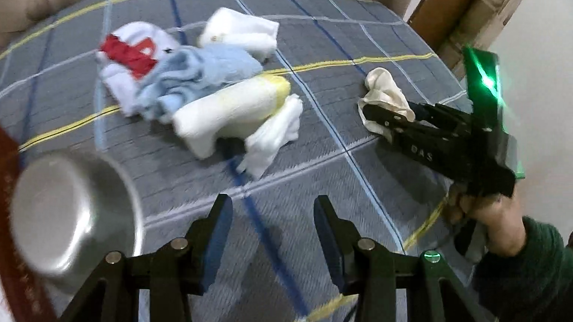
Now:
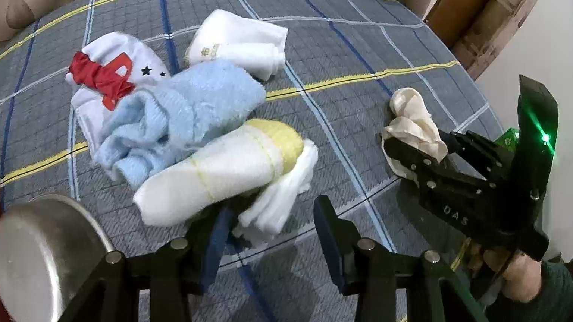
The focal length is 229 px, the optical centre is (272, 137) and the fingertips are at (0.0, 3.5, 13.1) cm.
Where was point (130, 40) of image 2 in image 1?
[152, 27]
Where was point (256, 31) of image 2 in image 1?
[253, 23]
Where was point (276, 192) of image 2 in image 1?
[273, 121]
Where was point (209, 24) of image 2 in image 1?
[215, 18]
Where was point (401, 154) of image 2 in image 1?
[375, 115]
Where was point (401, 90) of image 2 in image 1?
[374, 70]
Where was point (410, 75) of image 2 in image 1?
[386, 63]
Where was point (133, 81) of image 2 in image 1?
[156, 58]
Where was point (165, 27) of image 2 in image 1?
[176, 21]
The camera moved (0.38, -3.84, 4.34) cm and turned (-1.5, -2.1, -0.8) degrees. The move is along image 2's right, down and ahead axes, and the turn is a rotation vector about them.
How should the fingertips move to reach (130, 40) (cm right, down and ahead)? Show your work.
Same point in image 1: (152, 27)
Lens distortion: too large to triangulate
Depth ~ 14.9 cm
Right of the camera ~ -11.6 cm
Down from the camera ~ -8.0 cm
From the fingertips = (right, down, depth) - fingertips = (-11.6, -8.0, 14.9) - (0.0, 3.5, 13.1) = (-11.6, -11.5, 1.8) cm
If I closed now, would that point be between the fingertips? no
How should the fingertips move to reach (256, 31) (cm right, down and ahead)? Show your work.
Same point in image 1: (253, 23)
Lens distortion: too large to triangulate
Depth ~ 18.1 cm
Right of the camera ~ -1.4 cm
Down from the camera ~ -9.1 cm
From the fingertips = (right, down, depth) - fingertips = (-1.4, -9.1, 18.1) - (0.0, 3.5, 13.1) = (-1.4, -12.6, 5.0) cm
If I closed now, would that point be between the fingertips? no
